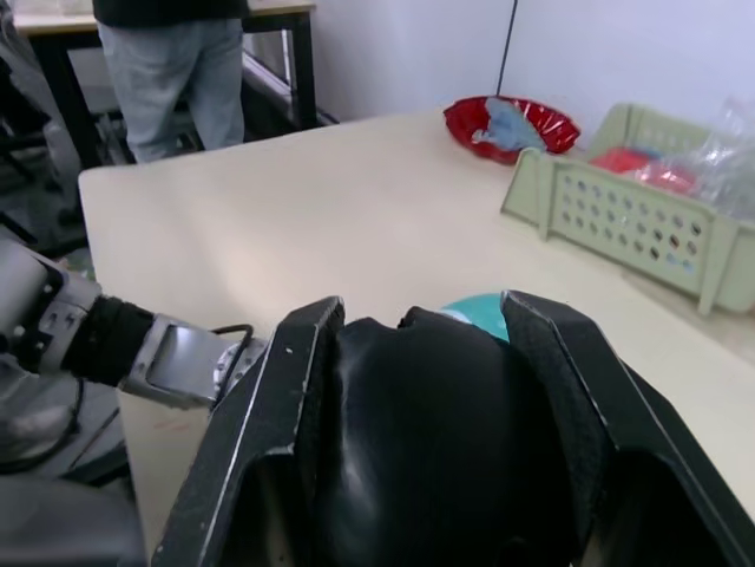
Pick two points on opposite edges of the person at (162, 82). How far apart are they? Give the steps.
True size ≈ 33.1 cm
Edge pixels: (112, 82), (241, 82)
Size in pixels = 241 - 112 = 129 px
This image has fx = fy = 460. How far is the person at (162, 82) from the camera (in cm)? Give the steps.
Distance = focal length × true size / size in pixels = 460 × 33.1 / 129 = 118.0 cm
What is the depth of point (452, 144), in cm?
82.9
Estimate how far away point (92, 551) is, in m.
0.46
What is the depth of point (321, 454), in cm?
6.8
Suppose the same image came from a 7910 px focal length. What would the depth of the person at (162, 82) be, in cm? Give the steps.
Distance = focal length × true size / size in pixels = 7910 × 33.1 / 129 = 2029.6 cm
